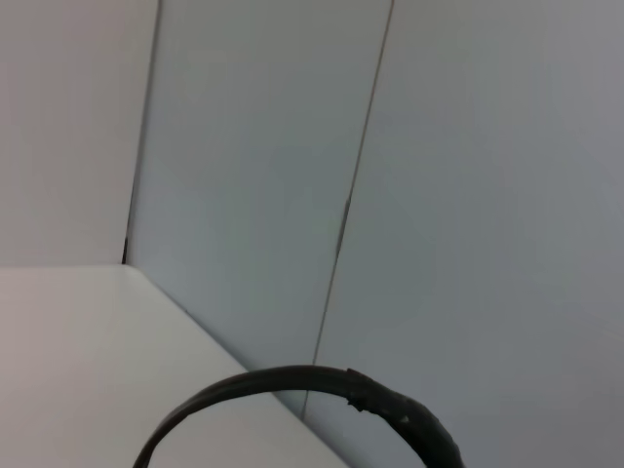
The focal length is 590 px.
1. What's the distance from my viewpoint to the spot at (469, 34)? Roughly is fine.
0.40 m.
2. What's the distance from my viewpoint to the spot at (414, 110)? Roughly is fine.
0.43 m.
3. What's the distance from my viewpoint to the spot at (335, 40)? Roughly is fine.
0.49 m.
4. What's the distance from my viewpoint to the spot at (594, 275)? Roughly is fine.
0.34 m.
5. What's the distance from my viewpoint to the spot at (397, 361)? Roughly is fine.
0.45 m.
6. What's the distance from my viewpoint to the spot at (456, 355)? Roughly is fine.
0.41 m.
